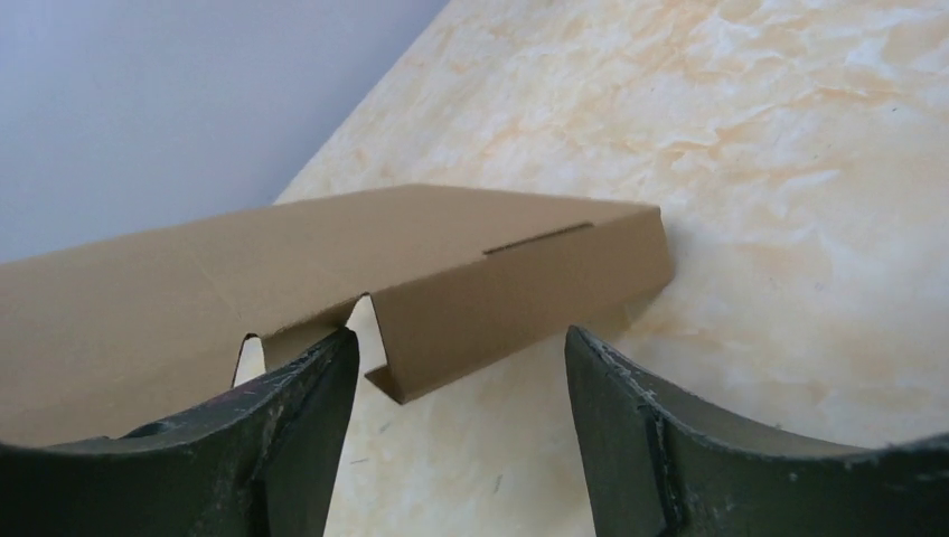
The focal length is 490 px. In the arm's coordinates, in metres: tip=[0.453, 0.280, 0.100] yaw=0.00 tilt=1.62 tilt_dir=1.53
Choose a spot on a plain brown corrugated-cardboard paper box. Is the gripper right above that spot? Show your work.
Plain brown corrugated-cardboard paper box: pixel (486, 267)
Spot straight below the gripper: (461, 338)
Gap right in the image ≈ 0.012 m
Gap up in the image ≈ 0.019 m
Image right, in the arm's axes = (cos(yaw), sin(yaw)) = (cos(0.00), sin(0.00)) = (1.000, 0.000)
Image up, in the arm's axes = (-sin(yaw), cos(yaw)) = (0.000, 1.000)
Move = gap right * image right + gap up * image up = 0.012 * (1.000, 0.000) + 0.019 * (0.000, 1.000) = (0.012, 0.019) m
New position = tip + move = (0.453, 0.280) + (0.012, 0.019) = (0.465, 0.299) m
Distance to move = sqrt(0.012^2 + 0.019^2) = 0.022 m
Lined up (within 0.02 m)? 0.022 >= 0.02, so no
